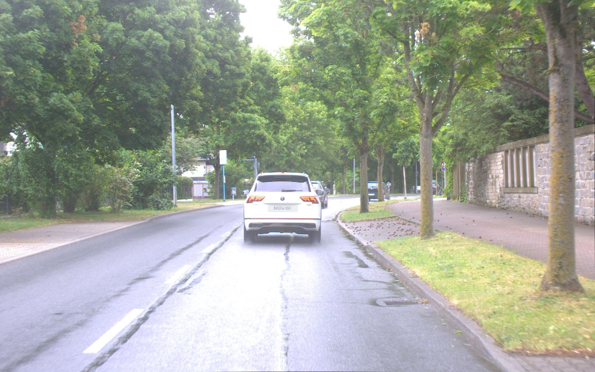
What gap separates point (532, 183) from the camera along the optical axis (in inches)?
1301

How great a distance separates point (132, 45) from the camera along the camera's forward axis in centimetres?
3679

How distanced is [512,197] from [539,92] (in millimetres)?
4792

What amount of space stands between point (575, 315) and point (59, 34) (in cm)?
1834

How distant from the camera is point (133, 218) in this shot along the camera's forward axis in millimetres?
36832

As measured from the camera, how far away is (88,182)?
3554 cm

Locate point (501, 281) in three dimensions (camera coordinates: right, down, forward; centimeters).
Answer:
(269, 129, 1386)

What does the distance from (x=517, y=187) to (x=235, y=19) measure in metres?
23.8

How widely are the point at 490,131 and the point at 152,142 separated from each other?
39.7 feet

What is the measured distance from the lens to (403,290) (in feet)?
48.1

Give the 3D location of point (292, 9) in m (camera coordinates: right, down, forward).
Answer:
(-0.11, -6.83, 42.26)

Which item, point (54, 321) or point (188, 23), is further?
point (188, 23)

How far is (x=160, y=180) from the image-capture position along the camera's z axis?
45332 millimetres

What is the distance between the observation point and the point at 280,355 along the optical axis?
9.09 m

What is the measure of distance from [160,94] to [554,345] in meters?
27.9

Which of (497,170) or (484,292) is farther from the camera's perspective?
(497,170)

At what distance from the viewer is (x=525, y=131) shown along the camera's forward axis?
3660 centimetres

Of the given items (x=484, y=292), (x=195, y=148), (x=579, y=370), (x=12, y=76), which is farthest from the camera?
(x=195, y=148)

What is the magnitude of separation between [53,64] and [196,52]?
10346mm

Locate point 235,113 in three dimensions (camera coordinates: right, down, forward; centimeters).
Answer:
(-330, -372, 5808)

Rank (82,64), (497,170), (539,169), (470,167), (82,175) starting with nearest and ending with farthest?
(82,64)
(539,169)
(82,175)
(497,170)
(470,167)

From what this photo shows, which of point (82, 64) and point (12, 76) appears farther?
point (82, 64)

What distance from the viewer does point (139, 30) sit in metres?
36.4
